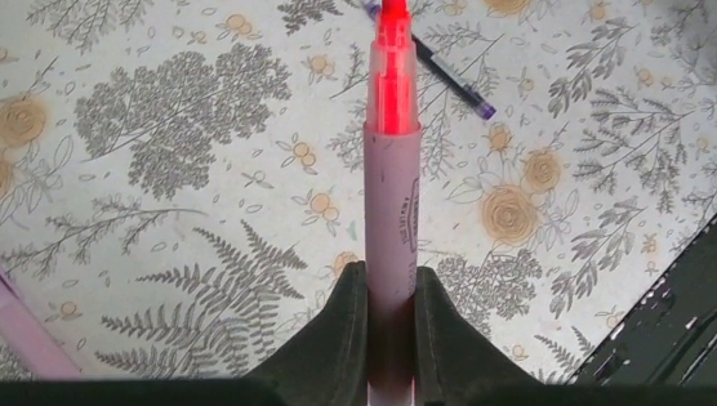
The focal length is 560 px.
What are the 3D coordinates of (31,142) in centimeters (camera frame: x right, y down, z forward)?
(-19.1, -3.6, 34.2)

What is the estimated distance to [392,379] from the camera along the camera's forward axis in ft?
0.384

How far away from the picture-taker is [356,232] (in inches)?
14.08

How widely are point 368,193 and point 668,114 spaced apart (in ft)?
1.267

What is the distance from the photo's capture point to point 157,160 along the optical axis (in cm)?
34.9

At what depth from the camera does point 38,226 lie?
1.095 feet

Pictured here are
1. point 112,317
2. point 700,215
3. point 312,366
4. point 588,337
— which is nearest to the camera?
point 312,366

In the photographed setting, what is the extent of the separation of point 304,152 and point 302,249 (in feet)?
0.205

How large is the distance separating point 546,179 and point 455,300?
108 mm

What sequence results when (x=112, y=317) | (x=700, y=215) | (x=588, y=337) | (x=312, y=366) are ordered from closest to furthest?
(x=312, y=366), (x=112, y=317), (x=588, y=337), (x=700, y=215)

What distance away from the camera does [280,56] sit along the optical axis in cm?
37.1

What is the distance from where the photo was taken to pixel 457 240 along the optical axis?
365 millimetres

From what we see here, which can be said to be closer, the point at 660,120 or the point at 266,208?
the point at 266,208

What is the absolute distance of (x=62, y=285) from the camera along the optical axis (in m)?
0.330

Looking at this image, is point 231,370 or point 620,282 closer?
point 231,370

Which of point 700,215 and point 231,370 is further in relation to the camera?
point 700,215

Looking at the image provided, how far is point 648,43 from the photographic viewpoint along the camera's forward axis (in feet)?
1.356

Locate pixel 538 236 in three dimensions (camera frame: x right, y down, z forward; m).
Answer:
(0.125, 0.023, 0.374)

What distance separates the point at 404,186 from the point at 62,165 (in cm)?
30.1

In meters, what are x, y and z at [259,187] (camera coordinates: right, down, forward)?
(-0.061, -0.010, 0.355)

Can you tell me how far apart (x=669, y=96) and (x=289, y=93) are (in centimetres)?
28.8

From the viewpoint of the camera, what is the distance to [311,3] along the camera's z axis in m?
0.381

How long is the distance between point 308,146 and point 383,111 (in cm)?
26.9
